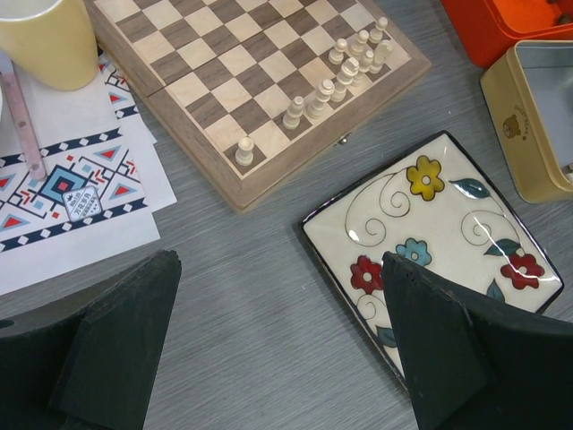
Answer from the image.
The spot at pixel 392,87 is how far from the camera? Use a full sentence. Answer: The depth of the spot at pixel 392,87 is 0.390 m.
Looking at this photo, what's the depth of the spot at pixel 76,91? Use a full sentence. Answer: The depth of the spot at pixel 76,91 is 0.349 m.
In the actual world, the spot at pixel 76,91 is how far from the board located at 207,90? Use a full sentence. Answer: A straight line from the spot at pixel 76,91 to the board located at 207,90 would be 0.132 m long.
How far into the scene is the spot at pixel 100,326, counting from the camera? Use a full sentence. Answer: The spot at pixel 100,326 is at a depth of 0.086 m.
How far does the camera sit from the floral plate located at 439,243? Use a full sentence. Answer: Relative to the camera, the floral plate located at 439,243 sits at a depth of 0.364 m.
